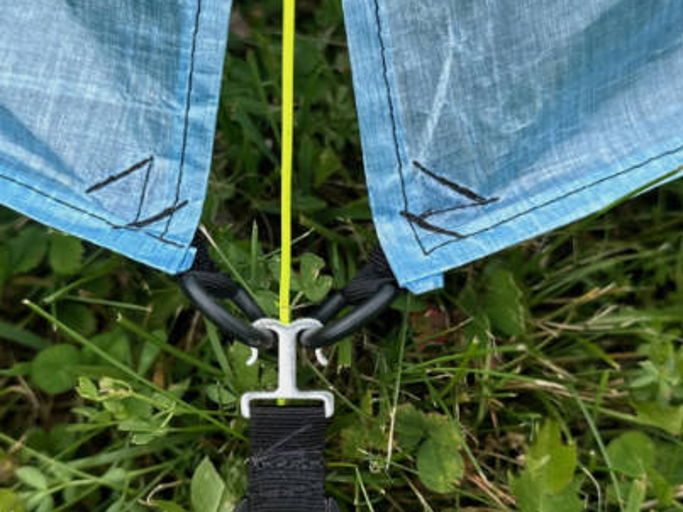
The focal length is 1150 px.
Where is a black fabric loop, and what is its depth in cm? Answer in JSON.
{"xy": [287, 465], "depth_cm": 29.1}
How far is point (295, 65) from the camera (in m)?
0.378
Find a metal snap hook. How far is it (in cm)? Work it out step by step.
Position in the image: (287, 367)
Edge pixels: (285, 400), (288, 322)
Size in pixels = sqrt((288 - 285)^2 + (400 - 322)^2) = 78 px
Real size ≈ 2.0 cm
Depth = focal length * real size / size in pixels = 1150 * 2.0 / 78 = 29.5 cm
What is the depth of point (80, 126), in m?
0.290
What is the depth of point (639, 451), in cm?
33.6
